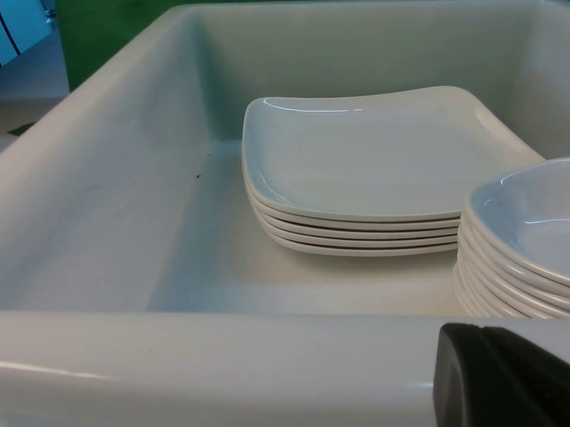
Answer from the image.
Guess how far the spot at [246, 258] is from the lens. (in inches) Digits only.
15.8

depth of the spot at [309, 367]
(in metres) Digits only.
0.123

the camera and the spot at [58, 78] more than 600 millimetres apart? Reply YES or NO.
YES

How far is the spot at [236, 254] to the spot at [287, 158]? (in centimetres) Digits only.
9.8

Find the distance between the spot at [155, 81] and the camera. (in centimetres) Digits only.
41.8

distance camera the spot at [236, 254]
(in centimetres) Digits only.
40.6

